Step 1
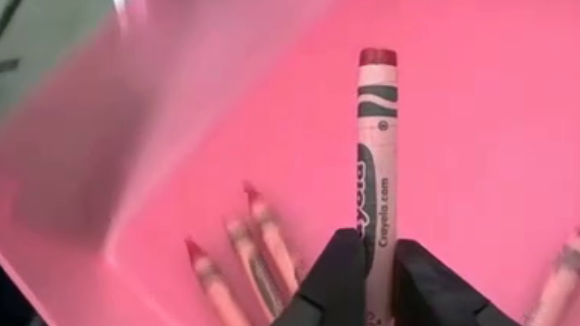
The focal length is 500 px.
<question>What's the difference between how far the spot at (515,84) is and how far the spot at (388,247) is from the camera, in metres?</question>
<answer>0.103</answer>
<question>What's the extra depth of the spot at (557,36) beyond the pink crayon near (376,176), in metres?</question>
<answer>0.103</answer>
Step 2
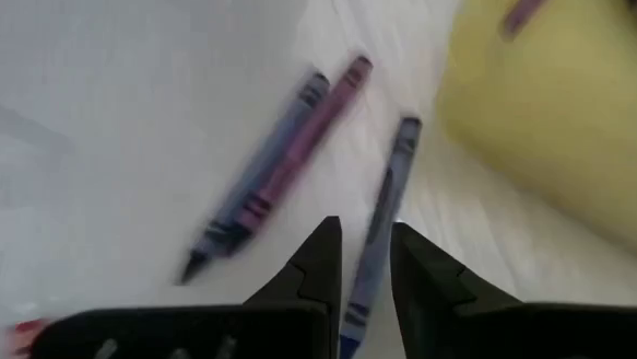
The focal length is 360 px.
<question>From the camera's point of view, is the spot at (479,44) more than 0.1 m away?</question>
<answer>Yes</answer>
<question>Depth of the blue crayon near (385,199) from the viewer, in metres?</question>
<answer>0.148</answer>
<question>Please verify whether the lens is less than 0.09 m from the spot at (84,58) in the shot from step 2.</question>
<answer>No</answer>
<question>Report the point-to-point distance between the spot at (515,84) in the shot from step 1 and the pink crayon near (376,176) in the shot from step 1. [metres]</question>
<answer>0.128</answer>
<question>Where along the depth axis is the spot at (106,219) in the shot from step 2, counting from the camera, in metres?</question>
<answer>0.154</answer>
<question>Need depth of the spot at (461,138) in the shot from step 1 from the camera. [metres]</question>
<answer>0.196</answer>
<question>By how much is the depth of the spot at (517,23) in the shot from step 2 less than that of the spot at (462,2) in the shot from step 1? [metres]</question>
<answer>0.063</answer>
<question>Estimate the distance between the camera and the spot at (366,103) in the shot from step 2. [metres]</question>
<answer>0.161</answer>
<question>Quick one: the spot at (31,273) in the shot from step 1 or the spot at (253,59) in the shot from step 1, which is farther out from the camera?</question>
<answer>spot at (253,59) in the shot from step 1</answer>
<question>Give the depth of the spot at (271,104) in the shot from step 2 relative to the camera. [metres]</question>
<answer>0.164</answer>
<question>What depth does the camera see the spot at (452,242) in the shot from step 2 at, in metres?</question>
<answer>0.144</answer>
